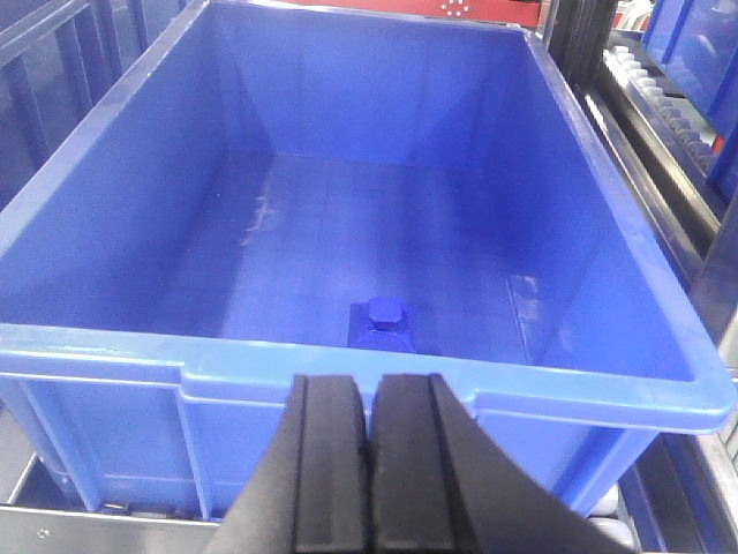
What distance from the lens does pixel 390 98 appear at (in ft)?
2.054

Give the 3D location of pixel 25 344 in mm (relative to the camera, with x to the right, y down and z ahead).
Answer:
(-141, 37, 234)

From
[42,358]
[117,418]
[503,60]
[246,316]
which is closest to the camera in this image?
[42,358]

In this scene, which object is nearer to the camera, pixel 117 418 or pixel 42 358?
pixel 42 358

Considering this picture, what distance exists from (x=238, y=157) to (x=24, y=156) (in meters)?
0.218

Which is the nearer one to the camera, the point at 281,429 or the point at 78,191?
the point at 281,429

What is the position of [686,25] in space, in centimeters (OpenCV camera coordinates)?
(52.4, -38.0, 94.0)

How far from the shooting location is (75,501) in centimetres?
33.7

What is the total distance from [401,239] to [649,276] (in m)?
0.289

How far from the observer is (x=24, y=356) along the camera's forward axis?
231 mm

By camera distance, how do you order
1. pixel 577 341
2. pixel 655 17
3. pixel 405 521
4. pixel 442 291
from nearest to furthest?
pixel 405 521 → pixel 577 341 → pixel 442 291 → pixel 655 17

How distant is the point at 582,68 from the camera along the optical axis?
899 mm

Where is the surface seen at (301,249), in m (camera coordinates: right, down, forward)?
(-0.065, -0.006, 0.543)

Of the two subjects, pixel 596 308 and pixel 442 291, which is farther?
pixel 442 291

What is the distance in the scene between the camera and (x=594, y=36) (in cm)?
87.7

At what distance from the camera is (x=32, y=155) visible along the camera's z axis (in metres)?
0.520

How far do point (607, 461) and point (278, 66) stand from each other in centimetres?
50.1

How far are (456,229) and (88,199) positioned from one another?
35.2 cm

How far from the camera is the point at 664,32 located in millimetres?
1000

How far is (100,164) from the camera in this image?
0.362 m

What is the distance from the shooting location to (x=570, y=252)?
40.0 cm

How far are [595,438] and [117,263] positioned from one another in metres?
0.318

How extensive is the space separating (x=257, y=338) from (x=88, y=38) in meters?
0.389
